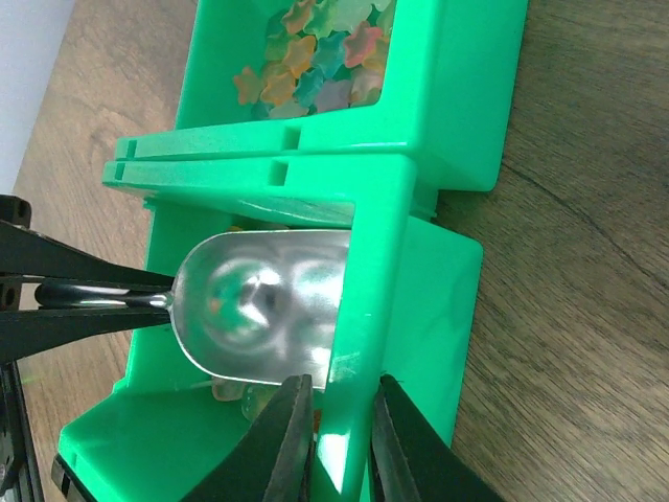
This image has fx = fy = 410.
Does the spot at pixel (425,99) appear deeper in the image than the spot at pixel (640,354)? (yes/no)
no

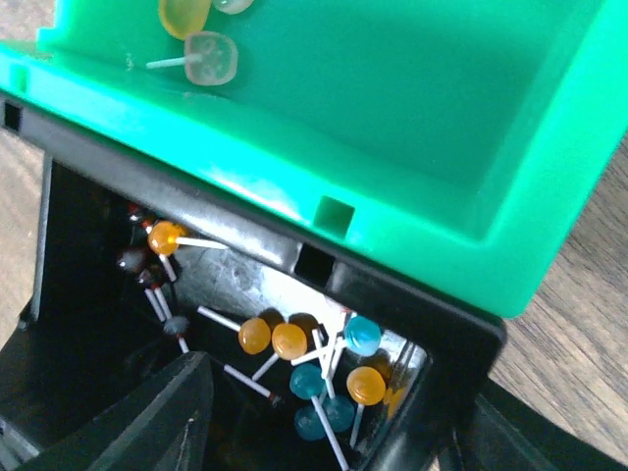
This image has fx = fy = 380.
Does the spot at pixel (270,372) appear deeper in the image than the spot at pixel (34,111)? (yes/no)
yes

